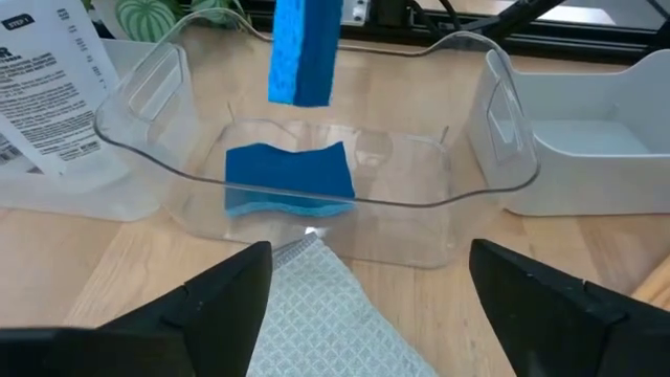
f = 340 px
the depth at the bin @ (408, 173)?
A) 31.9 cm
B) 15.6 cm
A
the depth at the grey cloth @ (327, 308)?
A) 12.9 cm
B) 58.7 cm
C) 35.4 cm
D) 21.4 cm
D
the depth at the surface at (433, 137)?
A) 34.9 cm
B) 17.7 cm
A
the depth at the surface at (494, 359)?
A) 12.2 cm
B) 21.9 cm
B
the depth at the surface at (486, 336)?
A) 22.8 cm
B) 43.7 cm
A
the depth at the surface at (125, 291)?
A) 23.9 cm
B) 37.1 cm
A
